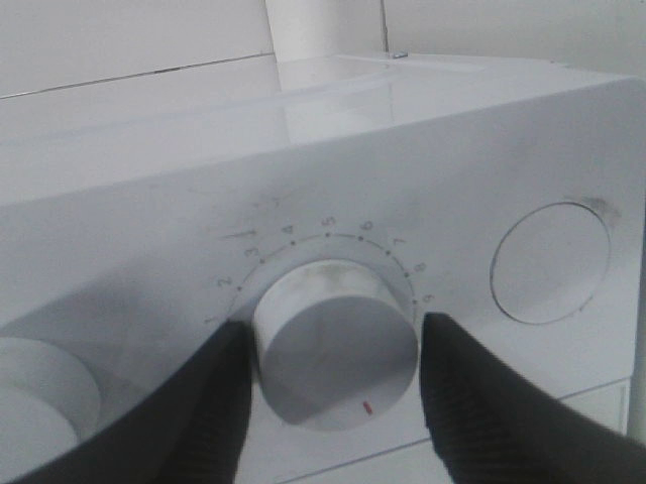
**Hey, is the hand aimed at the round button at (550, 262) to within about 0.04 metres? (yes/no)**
no

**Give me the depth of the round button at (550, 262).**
The camera sees the round button at (550, 262) at a depth of 0.134 metres.

